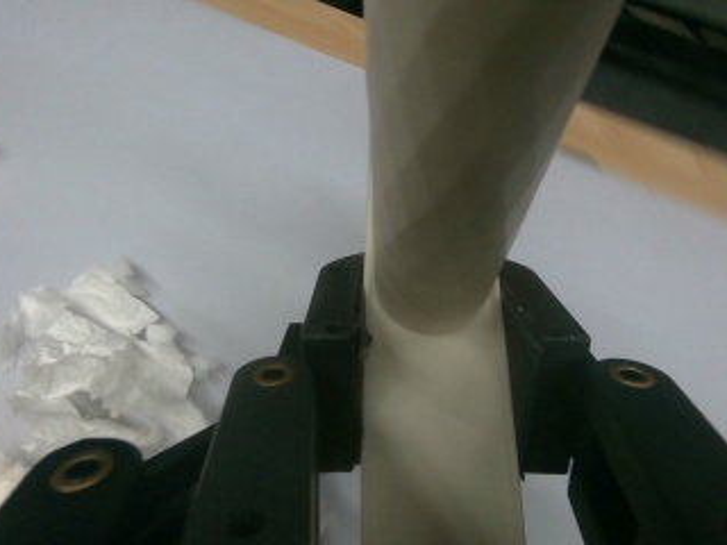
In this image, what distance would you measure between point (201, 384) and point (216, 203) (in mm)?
107

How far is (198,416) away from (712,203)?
36.5cm

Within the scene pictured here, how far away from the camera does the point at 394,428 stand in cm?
7.9

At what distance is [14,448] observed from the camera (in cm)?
19.4

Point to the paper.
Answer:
(98, 341)

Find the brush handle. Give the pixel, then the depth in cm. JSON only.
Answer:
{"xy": [460, 171], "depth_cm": 5.6}

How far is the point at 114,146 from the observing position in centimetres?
29.5

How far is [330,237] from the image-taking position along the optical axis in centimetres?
27.0

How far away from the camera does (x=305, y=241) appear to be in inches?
10.50

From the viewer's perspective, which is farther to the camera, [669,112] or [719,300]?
[669,112]

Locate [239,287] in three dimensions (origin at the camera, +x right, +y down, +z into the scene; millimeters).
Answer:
(-61, 7, 247)

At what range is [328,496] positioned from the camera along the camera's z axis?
0.640 feet

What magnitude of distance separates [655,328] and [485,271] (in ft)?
0.747

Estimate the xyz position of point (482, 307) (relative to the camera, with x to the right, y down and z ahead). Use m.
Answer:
(0.022, 0.007, 0.092)

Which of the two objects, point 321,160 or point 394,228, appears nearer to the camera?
point 394,228

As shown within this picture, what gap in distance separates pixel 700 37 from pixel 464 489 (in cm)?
215.7

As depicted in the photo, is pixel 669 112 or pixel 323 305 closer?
pixel 323 305

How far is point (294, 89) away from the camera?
342mm

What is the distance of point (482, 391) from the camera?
0.082m
